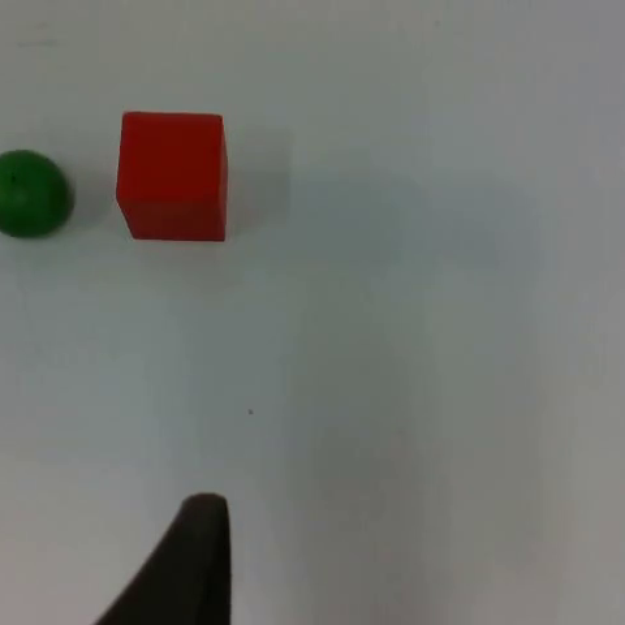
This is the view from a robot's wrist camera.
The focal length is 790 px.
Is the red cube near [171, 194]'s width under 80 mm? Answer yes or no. Yes.
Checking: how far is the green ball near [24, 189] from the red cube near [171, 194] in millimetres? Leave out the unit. 77
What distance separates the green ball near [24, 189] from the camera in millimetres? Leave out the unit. 388
